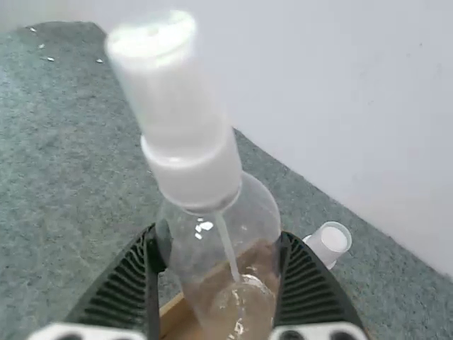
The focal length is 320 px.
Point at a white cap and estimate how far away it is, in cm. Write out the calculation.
Pixel: (328, 240)
Edge pixels: (319, 228), (342, 254)
Size in the image = √((342 - 319)² + (254 - 228)²) = 35 px
Actual size ≈ 1.8 cm
Distance from the camera = focal length × actual size / size in the image = 320 × 1.8 / 35 = 16.5 cm
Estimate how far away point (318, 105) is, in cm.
36.2
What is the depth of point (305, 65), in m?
0.348
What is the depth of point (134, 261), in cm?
10.3
